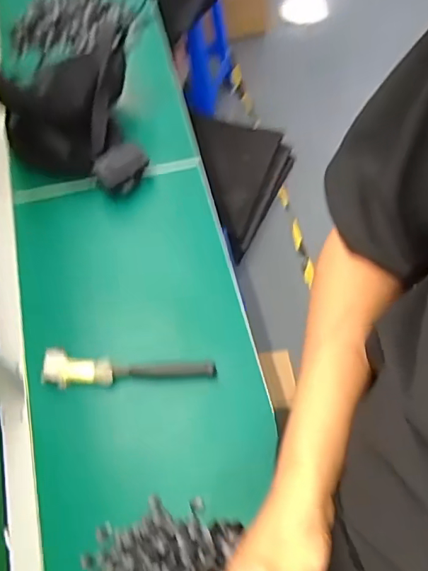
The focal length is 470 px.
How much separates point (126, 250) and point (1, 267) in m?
0.21

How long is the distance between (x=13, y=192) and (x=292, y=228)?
1.05 meters

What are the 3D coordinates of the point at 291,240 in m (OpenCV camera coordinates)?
(0.280, -0.135, 1.725)

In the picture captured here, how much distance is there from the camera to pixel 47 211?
90.8cm

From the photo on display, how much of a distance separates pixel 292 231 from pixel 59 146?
99.2 centimetres

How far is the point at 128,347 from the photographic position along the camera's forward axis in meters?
0.81

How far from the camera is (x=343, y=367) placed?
345mm

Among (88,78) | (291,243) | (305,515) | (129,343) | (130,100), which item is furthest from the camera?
(291,243)

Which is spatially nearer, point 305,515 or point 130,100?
point 305,515

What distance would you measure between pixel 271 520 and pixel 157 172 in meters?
0.72

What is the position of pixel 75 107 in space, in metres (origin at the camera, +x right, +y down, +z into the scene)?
(-0.235, -0.287, 0.918)

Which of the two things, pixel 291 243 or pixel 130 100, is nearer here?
pixel 130 100

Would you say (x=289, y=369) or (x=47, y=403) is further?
(x=289, y=369)

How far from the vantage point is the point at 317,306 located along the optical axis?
0.39 metres

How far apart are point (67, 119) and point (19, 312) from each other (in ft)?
1.14

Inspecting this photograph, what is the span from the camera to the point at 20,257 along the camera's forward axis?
88.2 centimetres

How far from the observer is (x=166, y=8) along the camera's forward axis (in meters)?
1.64

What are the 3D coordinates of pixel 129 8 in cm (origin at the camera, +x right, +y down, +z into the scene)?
(-17.5, -56.7, 119.4)

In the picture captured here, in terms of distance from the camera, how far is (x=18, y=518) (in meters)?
0.60

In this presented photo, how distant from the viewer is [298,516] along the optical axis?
12.05 inches

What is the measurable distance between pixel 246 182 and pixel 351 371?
1440mm

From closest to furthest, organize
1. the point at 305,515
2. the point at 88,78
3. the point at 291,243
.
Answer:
the point at 305,515 → the point at 88,78 → the point at 291,243

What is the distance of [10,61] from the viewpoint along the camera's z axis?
3.636ft
